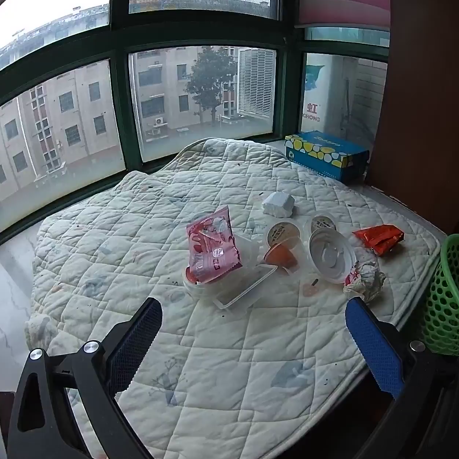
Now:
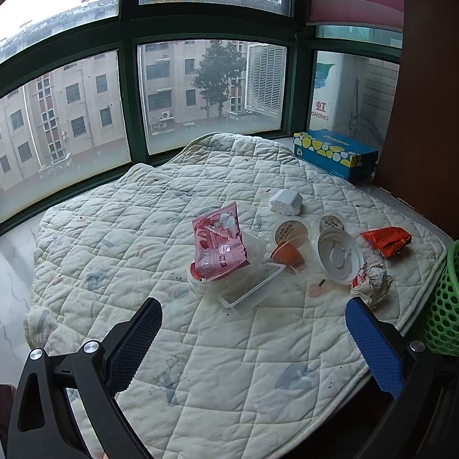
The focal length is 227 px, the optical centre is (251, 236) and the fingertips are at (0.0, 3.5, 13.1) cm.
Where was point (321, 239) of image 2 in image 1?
[312, 239]
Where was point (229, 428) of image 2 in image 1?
[227, 426]
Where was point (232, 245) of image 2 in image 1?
[225, 248]
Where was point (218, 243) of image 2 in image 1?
[212, 247]
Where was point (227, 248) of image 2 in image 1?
[220, 251]
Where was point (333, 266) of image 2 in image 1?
[326, 266]
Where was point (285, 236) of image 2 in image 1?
[277, 238]
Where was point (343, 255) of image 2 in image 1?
[335, 254]
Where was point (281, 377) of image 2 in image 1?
[277, 375]
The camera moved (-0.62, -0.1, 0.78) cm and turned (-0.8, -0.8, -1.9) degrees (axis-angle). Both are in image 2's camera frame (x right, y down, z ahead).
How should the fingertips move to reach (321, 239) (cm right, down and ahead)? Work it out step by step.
In image 1: (312, 239)
Lens distortion: small
With the camera's turn undone = (312, 239) rotated by (0.8, 0.8, 1.9) degrees = (315, 238)
Disparity in x = 315 - 321 = -6 px, too small to triangulate
Depth ≈ 33.6 cm
Right of the camera ≈ 10.7 cm
Down from the camera ≈ 0.4 cm
Offset = (right, down, depth) - fingertips = (10.7, 0.4, 33.6) - (0.0, 3.5, 13.1) = (10.7, -3.1, 20.5) cm
If I closed now, would that point be between the fingertips? no
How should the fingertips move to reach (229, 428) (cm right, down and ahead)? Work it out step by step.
In image 1: (227, 426)
Lens distortion: too large to triangulate
Depth ≈ 17.3 cm
Right of the camera ≈ -2.3 cm
Down from the camera ≈ 20.2 cm
Offset = (right, down, depth) - fingertips = (-2.3, 20.2, 17.3) - (0.0, 3.5, 13.1) = (-2.3, 16.7, 4.2) cm
If I closed now, would that point be between the fingertips? no
